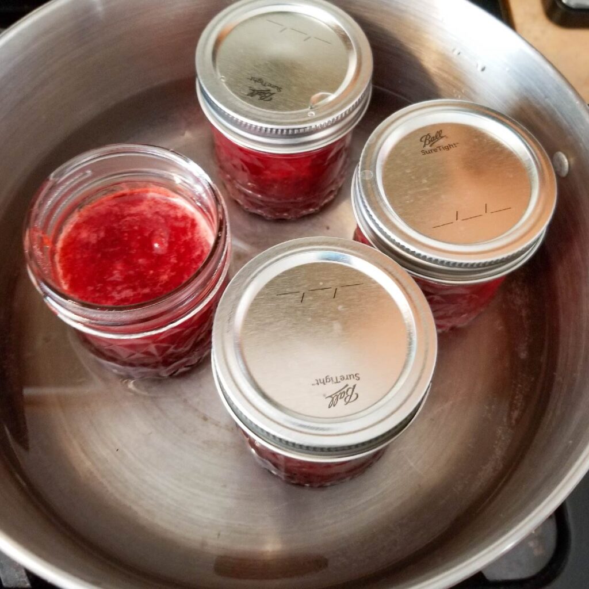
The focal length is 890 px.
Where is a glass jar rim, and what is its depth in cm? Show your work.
Pixel: (122, 152)
Edges: (23, 240), (220, 194)
Size in the image = sqrt((220 - 23)^2 + (240 - 194)^2) = 202 px
True size ≈ 6.5 cm
Distance = focal length * true size / size in the image = 890 * 6.5 / 202 = 28.6 cm
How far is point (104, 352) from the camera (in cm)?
29.2
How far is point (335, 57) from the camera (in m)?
0.304
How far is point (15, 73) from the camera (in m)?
0.305
